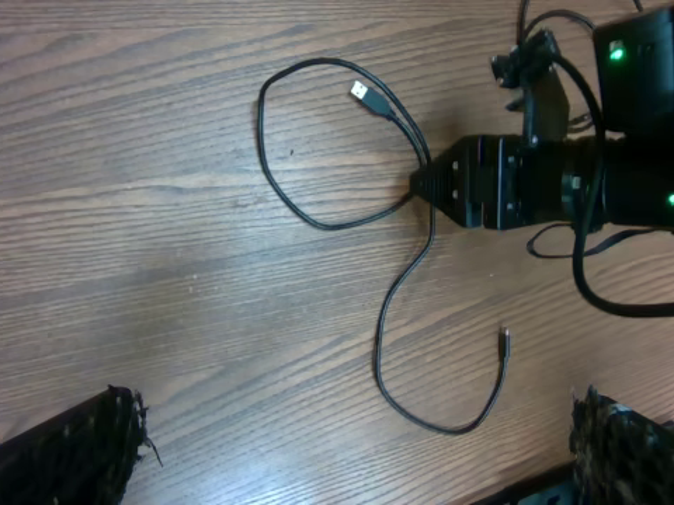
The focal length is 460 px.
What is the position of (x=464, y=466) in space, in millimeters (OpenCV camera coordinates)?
(130, 219, 457)

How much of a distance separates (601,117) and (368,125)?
20.9 centimetres

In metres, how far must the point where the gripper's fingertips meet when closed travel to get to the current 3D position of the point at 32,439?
0.056

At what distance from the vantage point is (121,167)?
37.5 cm

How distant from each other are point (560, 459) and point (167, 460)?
40.6 centimetres

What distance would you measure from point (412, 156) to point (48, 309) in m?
0.334

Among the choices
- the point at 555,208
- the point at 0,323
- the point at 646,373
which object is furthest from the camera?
the point at 646,373

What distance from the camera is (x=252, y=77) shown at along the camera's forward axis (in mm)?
400

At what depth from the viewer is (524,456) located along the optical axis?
475 millimetres

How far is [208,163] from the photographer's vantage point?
0.392m

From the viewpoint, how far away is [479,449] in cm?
46.2

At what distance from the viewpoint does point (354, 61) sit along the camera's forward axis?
422mm

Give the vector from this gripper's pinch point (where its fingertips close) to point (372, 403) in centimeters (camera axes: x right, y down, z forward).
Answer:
(3.0, 10.9, 33.6)

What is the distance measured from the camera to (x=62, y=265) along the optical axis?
0.365 meters

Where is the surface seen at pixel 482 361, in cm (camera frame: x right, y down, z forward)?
(15.0, 11.2, 46.1)

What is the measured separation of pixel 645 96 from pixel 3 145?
42.9 centimetres

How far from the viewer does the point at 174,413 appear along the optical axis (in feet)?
1.269

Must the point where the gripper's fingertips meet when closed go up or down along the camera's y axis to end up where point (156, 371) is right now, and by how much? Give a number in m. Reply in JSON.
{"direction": "down", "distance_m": 0.064}

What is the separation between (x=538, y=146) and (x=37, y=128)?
1.223ft

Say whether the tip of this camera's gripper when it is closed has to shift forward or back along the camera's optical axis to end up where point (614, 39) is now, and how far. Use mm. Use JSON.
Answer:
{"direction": "forward", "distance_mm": 134}

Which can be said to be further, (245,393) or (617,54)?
(245,393)

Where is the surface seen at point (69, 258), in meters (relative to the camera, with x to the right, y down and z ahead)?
(-0.208, 0.005, 0.366)

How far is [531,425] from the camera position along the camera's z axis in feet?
1.565

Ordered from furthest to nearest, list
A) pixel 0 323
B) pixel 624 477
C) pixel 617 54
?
pixel 0 323 > pixel 617 54 > pixel 624 477

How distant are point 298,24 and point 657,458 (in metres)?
0.423

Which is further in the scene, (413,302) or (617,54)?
(413,302)

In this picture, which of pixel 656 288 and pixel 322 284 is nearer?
pixel 322 284
